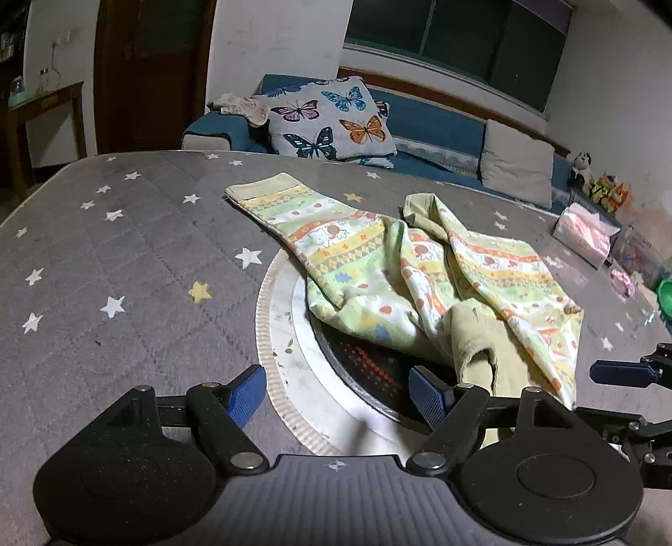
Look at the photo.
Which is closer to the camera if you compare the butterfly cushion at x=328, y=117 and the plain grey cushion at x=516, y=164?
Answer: butterfly cushion
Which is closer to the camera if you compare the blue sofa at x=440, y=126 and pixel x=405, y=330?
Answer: pixel x=405, y=330
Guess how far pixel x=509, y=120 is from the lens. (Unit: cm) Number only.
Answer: 198.7
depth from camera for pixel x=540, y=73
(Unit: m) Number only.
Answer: 1.875
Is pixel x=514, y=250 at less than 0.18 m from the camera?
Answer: No
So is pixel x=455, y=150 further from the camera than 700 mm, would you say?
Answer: Yes
